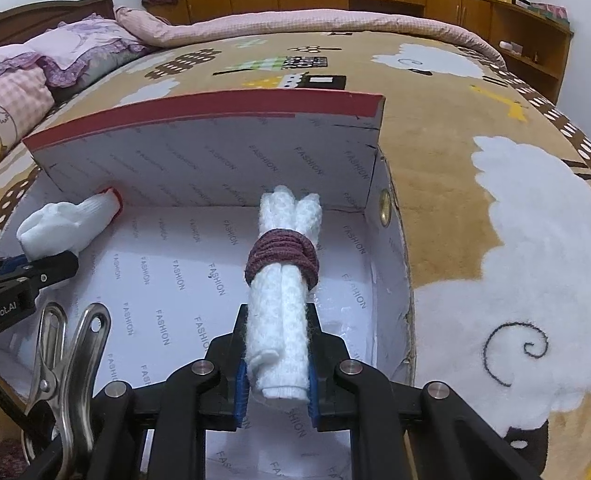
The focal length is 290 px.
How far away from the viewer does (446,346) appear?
0.133m

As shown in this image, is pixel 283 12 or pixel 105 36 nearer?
pixel 105 36

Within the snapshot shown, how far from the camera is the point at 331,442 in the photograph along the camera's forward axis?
0.110 metres

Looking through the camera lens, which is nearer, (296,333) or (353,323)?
(296,333)

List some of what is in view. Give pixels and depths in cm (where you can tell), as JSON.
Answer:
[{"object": "metal clip", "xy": [66, 369], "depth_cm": 6.1}, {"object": "bundled white glove", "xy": [66, 225], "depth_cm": 14.4}, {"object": "open cardboard box", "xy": [186, 281], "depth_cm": 16.5}, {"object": "brown patterned blanket", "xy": [512, 215], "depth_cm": 18.3}, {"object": "rolled white glove", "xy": [286, 298], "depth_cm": 9.5}, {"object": "dark purple hair band", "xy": [283, 259]}]

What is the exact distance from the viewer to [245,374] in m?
0.081

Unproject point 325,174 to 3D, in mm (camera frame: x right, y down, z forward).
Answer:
(18, -38, 161)

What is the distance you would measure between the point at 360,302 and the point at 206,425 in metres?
0.107

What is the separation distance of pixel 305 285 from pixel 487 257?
0.448ft

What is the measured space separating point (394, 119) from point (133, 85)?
0.653m

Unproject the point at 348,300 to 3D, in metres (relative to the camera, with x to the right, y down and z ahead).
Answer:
(0.029, 0.033, 0.153)

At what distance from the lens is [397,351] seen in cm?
9.9

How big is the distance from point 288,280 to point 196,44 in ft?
3.632

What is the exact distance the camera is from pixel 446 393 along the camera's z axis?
6.4cm

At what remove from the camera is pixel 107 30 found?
0.758m

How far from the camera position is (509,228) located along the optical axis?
17.5 centimetres

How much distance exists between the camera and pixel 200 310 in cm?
15.3

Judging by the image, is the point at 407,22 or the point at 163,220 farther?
the point at 407,22
